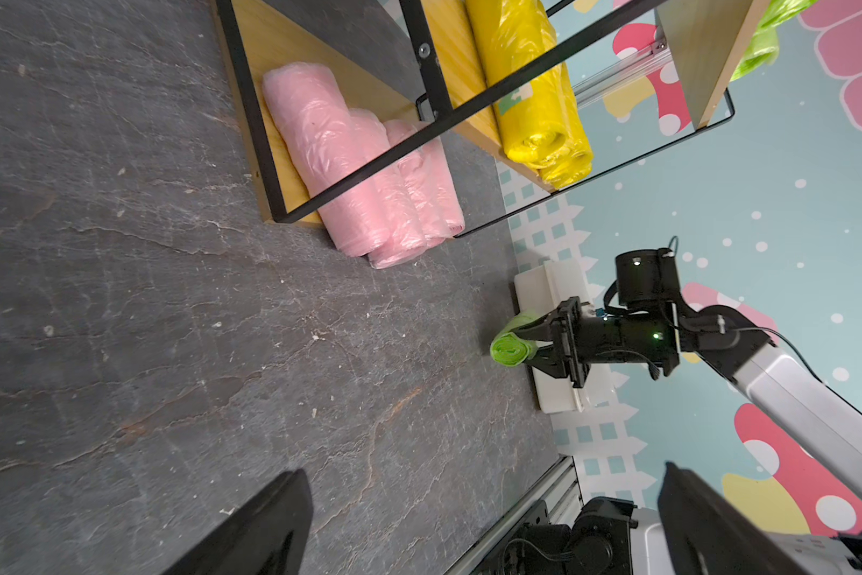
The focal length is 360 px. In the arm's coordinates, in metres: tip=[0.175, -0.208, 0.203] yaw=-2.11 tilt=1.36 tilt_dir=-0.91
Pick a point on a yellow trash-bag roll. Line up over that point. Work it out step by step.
Yellow trash-bag roll: pixel (501, 2)
Going straight down, the gripper lands at: (136, 542)
Error right in the image ≈ -0.015 m (as if seen from straight overhead; perspective puts the point's pixel right of the landing spot)
Error up in the image ≈ 0.287 m
Image right, in the arm's axes = (cos(yaw), sin(yaw)) = (cos(-2.11), sin(-2.11)) = (-0.513, -0.858)
Image up, in the arm's axes = (-sin(yaw), cos(yaw)) = (0.858, -0.513)
Move = error right × image right + error up × image up = -0.015 × (-0.513, -0.858) + 0.287 × (0.858, -0.513) = (0.254, -0.134) m
Goal = tip + move = (0.175, -0.208) + (0.254, -0.134) = (0.429, -0.342) m
Distance to move = √(0.254² + (-0.134)²) = 0.287 m
Lined up to begin with (within 0.02 m)? 0.287 ≥ 0.02, so no
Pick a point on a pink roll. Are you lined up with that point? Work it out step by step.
Pink roll: pixel (301, 90)
Going straight down, the gripper lands at: (136, 542)
Error right in the image ≈ -0.053 m (as if seen from straight overhead; perspective puts the point's pixel right of the landing spot)
Error up in the image ≈ 0.271 m
Image right, in the arm's axes = (cos(yaw), sin(yaw)) = (cos(-2.11), sin(-2.11)) = (-0.513, -0.858)
Image up, in the arm's axes = (-sin(yaw), cos(yaw)) = (0.858, -0.513)
Move = error right × image right + error up × image up = -0.053 × (-0.513, -0.858) + 0.271 × (0.858, -0.513) = (0.260, -0.094) m
Goal = tip + move = (0.175, -0.208) + (0.260, -0.094) = (0.435, -0.302) m
Distance to move = √(0.260² + (-0.094)²) = 0.276 m
Lined up (within 0.02 m)? 0.276 ≥ 0.02, so no
